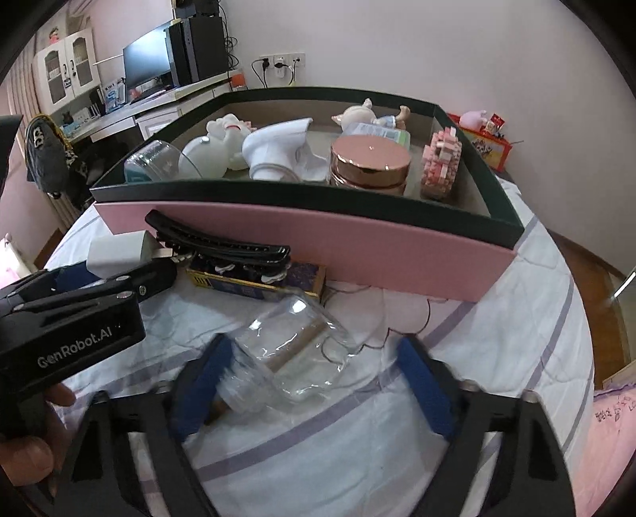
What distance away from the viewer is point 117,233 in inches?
6.00

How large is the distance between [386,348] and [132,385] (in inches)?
5.40

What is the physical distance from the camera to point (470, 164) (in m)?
0.136

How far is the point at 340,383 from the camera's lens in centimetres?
10.3

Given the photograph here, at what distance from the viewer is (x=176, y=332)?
118mm

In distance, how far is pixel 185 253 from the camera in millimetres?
127

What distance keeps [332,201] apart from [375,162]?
3.8 centimetres

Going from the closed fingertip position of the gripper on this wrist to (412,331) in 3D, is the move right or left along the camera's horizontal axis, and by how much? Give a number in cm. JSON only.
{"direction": "right", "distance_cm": 4.9}

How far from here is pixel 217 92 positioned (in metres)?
0.891

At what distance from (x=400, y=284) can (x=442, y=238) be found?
39 mm

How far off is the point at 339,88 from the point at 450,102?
3.616ft

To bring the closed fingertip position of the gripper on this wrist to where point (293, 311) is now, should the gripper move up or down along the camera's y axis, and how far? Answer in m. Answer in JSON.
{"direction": "up", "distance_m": 0.019}

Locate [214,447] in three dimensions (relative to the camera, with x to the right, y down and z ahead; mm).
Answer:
(-44, 78, 83)

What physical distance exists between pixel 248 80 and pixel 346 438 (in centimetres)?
151.4

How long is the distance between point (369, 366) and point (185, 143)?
0.273m

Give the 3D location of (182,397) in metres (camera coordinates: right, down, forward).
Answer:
(-0.041, 0.039, 0.062)

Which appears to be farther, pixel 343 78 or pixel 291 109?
pixel 343 78

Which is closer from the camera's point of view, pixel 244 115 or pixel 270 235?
pixel 270 235

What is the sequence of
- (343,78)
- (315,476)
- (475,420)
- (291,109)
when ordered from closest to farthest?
(475,420)
(315,476)
(291,109)
(343,78)

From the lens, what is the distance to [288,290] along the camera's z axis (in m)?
0.121

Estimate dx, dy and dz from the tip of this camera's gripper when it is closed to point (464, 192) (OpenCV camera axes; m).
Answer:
(0.108, -0.095, 0.017)

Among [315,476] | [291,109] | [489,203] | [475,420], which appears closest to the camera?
[475,420]

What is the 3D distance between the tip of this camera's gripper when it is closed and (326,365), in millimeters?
23

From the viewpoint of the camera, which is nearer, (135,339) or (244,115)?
(135,339)

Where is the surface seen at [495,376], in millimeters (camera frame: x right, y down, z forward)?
(96, 55, 94)

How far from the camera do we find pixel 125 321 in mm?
74

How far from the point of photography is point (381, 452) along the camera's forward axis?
81 mm
